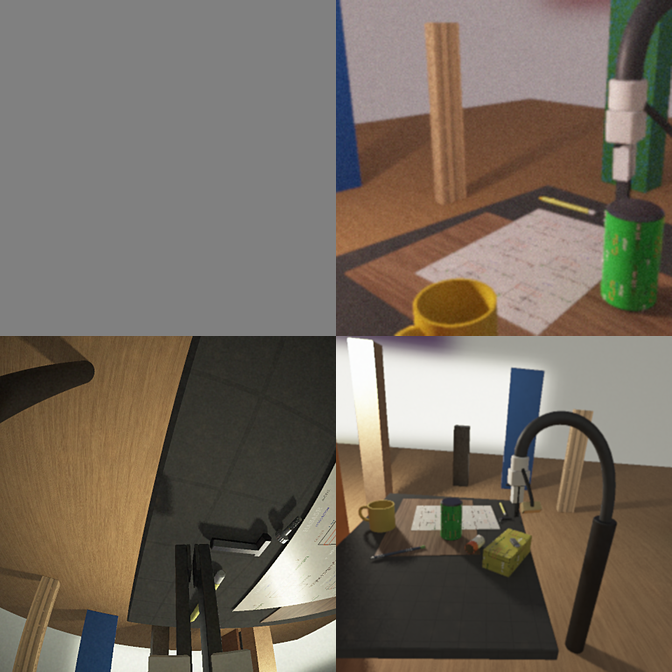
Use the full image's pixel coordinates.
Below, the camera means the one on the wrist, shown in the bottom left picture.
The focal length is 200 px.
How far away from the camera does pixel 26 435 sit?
28.71 inches

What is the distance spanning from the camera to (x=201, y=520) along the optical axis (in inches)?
4.68

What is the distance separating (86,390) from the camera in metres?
0.62

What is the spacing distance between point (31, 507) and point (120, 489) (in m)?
0.59

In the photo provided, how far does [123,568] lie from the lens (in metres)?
1.35

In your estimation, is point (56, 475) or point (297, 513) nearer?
point (297, 513)

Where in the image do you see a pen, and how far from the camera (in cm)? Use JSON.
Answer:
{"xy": [217, 580], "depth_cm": 15.2}

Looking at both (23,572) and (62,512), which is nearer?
(62,512)

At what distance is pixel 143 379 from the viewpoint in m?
0.60

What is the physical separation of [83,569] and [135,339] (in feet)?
4.86

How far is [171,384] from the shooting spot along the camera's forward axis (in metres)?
0.61

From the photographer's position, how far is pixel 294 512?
4.42 inches

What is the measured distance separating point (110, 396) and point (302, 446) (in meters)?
0.72

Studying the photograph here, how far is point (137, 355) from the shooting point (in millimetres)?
549

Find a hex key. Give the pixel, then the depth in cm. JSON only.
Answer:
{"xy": [241, 545], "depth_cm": 12.5}

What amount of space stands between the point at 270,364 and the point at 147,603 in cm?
22.8

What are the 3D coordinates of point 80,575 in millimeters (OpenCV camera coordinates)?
(-714, 579, 1478)

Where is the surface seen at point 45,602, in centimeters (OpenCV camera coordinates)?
(-105.5, 84.4, 138.2)

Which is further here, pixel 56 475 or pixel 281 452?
pixel 56 475

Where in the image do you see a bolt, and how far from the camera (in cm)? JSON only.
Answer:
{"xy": [283, 533], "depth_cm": 11.7}
